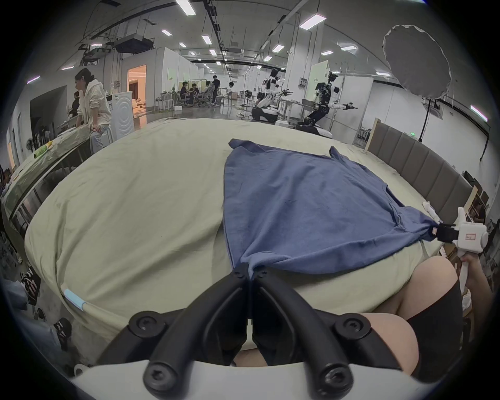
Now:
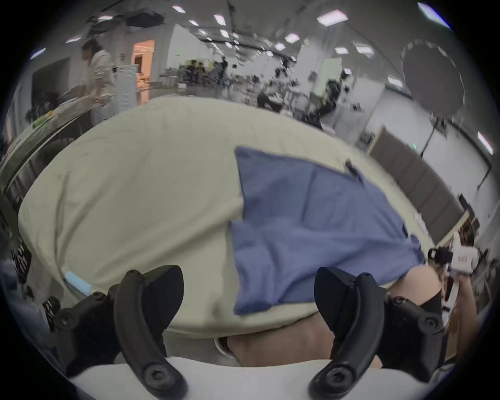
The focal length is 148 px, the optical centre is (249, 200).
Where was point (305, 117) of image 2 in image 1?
[300, 124]
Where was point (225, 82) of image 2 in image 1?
[220, 100]
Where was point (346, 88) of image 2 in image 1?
[336, 89]
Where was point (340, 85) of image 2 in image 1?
[330, 86]
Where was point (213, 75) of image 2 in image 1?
[207, 95]
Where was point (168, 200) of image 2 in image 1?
[152, 221]
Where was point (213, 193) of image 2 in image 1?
[194, 210]
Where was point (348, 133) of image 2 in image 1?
[345, 132]
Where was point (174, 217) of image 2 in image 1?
[156, 236]
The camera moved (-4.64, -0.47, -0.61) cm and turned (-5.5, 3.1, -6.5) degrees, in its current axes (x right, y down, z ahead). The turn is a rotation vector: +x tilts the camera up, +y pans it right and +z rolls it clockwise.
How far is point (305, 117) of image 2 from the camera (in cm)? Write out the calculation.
Same point in image 1: (300, 124)
Lens distortion: too large to triangulate
Depth by eye: about 242.3 cm
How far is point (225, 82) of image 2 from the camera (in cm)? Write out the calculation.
Same point in image 1: (220, 100)
Lens distortion: too large to triangulate
Depth by eye: about 526.3 cm
